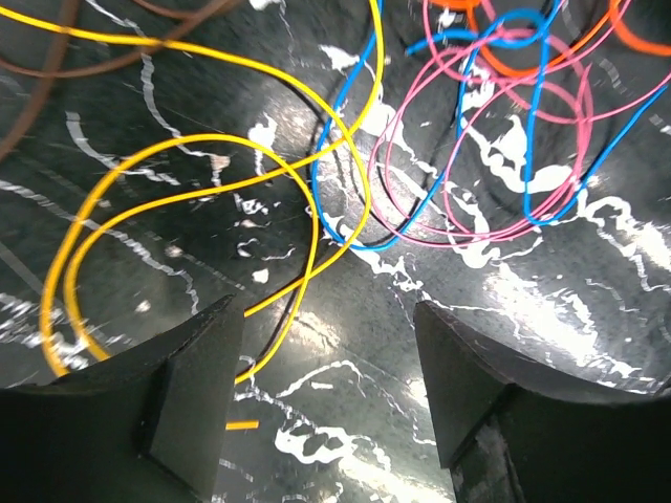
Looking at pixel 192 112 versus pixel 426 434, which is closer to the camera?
pixel 192 112

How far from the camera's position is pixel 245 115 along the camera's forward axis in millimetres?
150

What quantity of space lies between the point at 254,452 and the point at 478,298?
135 mm

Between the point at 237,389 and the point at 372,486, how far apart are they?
0.104m

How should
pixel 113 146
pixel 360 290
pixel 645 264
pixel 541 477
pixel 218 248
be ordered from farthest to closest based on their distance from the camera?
pixel 645 264
pixel 360 290
pixel 218 248
pixel 113 146
pixel 541 477

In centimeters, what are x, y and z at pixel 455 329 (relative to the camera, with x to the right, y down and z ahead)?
(3.2, 2.0, 11.0)

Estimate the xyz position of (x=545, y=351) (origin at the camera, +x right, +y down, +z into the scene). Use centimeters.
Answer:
(11.6, 5.4, 22.6)

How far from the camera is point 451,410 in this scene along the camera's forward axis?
0.107 meters

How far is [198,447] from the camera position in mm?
98

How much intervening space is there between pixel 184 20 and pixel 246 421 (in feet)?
0.555

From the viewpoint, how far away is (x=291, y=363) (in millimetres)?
190

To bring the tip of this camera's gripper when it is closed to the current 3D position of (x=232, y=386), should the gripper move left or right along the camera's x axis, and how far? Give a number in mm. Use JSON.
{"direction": "left", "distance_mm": 32}

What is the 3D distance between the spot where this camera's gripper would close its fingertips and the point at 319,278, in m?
0.032

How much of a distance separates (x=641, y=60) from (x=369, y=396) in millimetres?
201

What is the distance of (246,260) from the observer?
16.9cm

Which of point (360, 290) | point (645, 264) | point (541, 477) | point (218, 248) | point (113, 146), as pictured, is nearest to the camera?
point (541, 477)

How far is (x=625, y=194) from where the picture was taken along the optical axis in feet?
0.669

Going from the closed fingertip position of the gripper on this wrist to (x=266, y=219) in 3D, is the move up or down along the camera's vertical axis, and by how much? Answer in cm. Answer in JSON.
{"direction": "up", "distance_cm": 3.4}

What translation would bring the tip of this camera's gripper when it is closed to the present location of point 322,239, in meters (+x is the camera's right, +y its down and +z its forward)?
(-0.004, -0.026, 0.024)

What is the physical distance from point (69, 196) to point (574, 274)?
0.233 metres

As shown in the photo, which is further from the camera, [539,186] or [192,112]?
[539,186]

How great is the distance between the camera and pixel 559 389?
0.069 meters

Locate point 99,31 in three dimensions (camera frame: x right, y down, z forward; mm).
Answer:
(-78, -73, 132)

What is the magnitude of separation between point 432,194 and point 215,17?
0.105m

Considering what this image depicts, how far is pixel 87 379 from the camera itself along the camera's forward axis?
70 mm

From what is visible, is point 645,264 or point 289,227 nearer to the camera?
point 289,227

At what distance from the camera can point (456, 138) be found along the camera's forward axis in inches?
6.68
